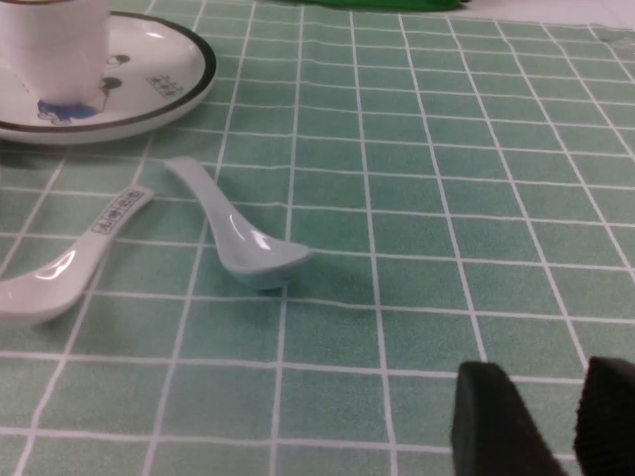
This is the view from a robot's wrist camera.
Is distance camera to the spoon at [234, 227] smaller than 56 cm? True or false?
True
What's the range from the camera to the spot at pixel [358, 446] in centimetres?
About 24.5 cm
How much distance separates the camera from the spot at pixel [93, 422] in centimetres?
About 24.6 cm
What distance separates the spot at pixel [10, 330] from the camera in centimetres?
About 28.0 cm
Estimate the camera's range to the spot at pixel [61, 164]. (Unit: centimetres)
About 38.1 cm
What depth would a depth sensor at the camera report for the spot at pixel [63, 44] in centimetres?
About 38.4 cm
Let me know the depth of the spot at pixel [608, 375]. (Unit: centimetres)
About 10.7 cm
